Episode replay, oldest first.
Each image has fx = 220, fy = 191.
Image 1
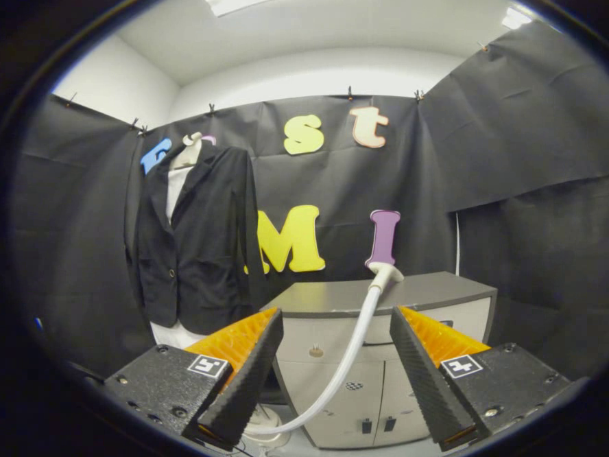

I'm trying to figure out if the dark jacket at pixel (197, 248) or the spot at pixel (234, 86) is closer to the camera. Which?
dark jacket at pixel (197, 248)

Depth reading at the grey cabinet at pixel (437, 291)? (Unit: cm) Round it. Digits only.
44

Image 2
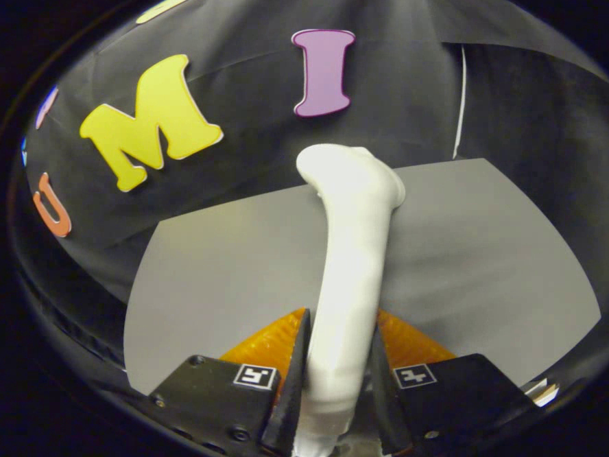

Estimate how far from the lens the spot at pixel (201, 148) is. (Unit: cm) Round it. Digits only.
48

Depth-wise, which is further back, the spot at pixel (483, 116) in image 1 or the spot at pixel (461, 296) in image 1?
spot at pixel (483, 116) in image 1

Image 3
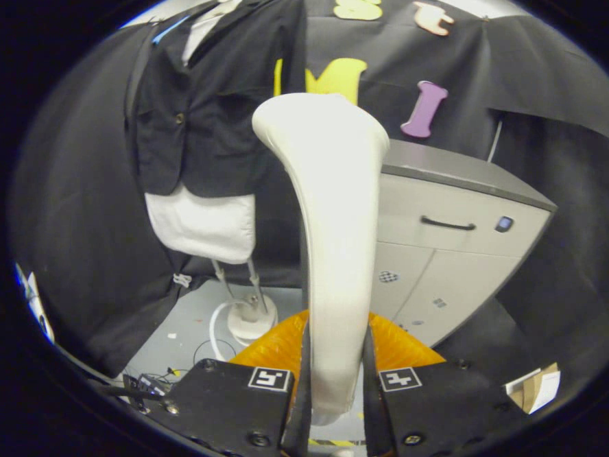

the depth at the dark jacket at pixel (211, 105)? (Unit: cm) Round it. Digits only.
34

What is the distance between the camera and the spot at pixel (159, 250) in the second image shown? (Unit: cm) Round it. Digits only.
25

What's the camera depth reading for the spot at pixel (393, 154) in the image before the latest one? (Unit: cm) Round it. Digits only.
53

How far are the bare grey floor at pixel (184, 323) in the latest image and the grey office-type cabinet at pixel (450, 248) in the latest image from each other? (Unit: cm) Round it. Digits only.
152

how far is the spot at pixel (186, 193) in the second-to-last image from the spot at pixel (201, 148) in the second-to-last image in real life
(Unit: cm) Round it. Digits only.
17

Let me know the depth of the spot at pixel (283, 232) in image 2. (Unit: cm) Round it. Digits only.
22

